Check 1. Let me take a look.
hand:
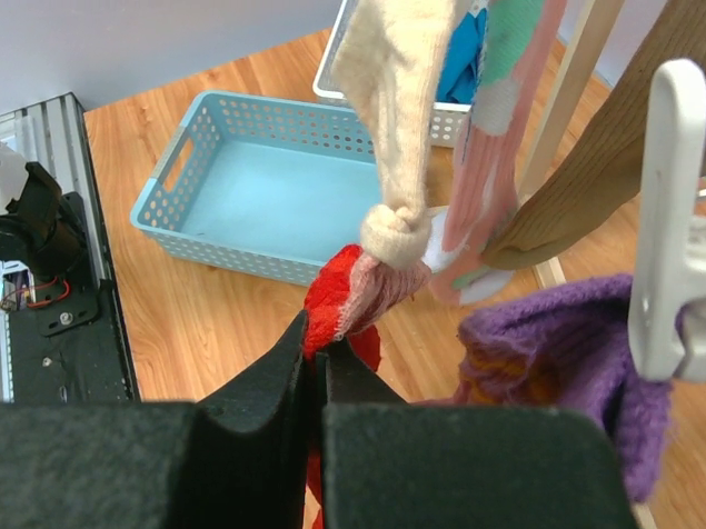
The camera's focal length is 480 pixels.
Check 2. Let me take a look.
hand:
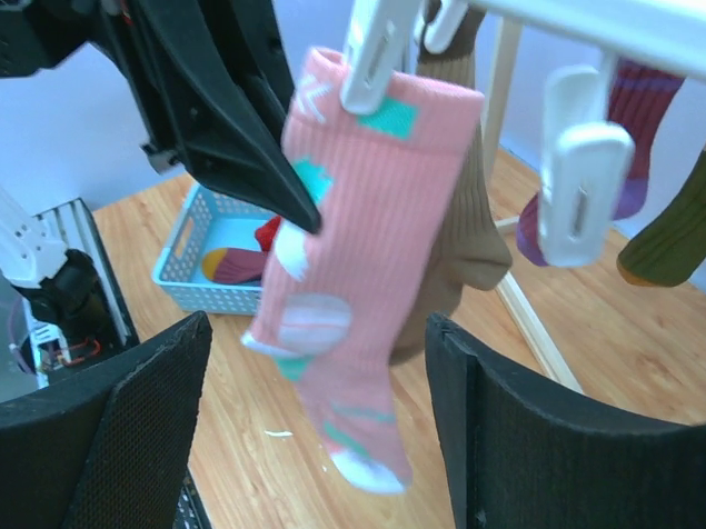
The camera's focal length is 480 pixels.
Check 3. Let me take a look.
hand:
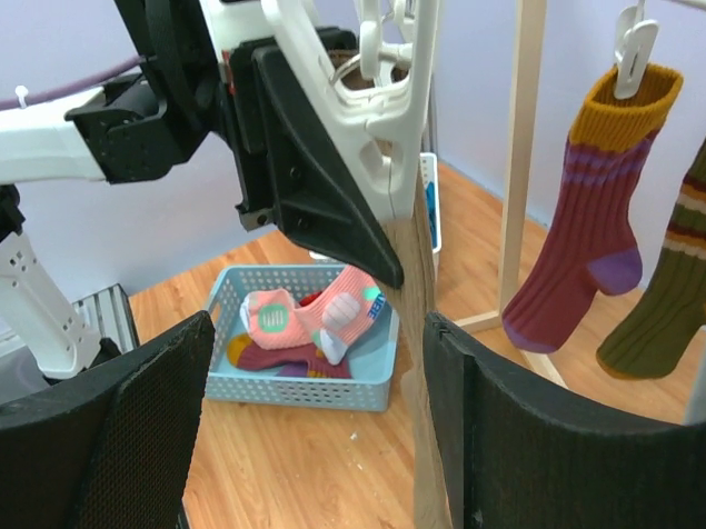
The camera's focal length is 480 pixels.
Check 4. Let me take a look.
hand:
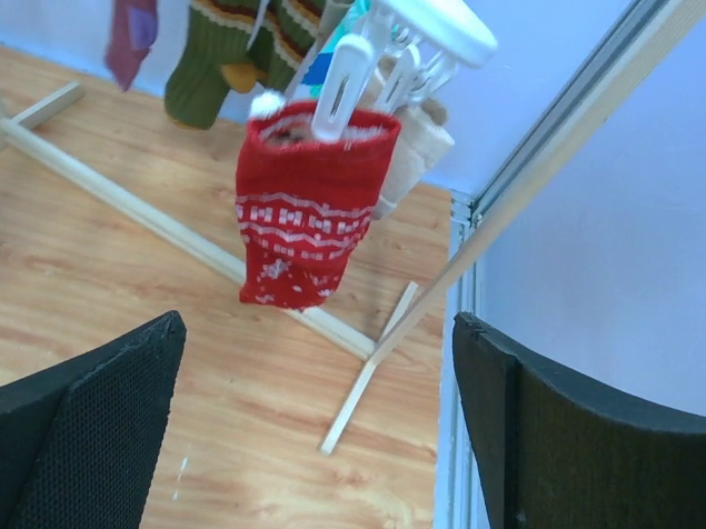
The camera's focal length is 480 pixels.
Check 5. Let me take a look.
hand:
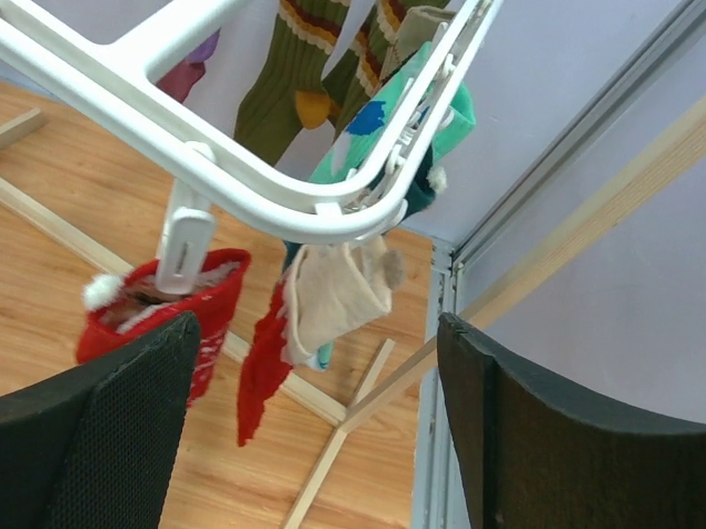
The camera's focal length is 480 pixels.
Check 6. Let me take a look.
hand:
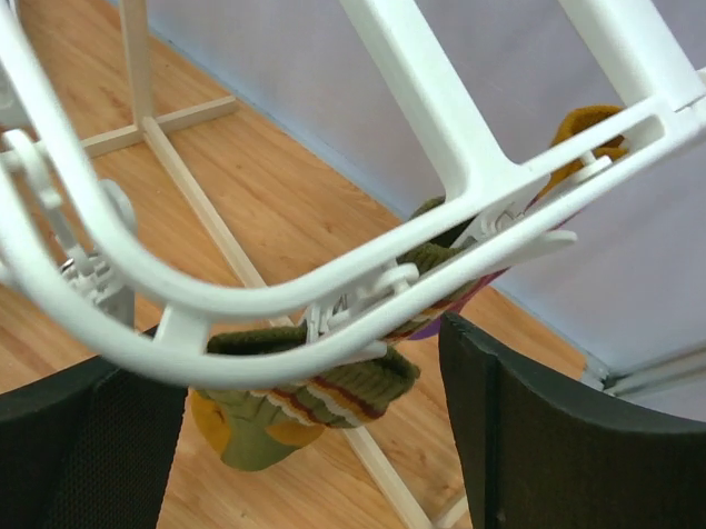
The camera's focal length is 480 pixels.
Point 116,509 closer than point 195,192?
Yes
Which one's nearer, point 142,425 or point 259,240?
Point 142,425
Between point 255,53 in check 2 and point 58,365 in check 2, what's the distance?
62.4cm
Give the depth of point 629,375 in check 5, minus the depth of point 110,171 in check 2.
-43.3cm
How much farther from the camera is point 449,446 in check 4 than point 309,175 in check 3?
37.0cm
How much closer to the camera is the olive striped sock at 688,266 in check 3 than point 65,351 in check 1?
14.6cm
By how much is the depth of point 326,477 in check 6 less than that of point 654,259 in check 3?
20.0cm
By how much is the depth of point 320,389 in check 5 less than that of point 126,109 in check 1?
10.5cm
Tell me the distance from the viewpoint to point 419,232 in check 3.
20.3cm
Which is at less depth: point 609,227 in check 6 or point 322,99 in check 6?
Point 609,227 in check 6
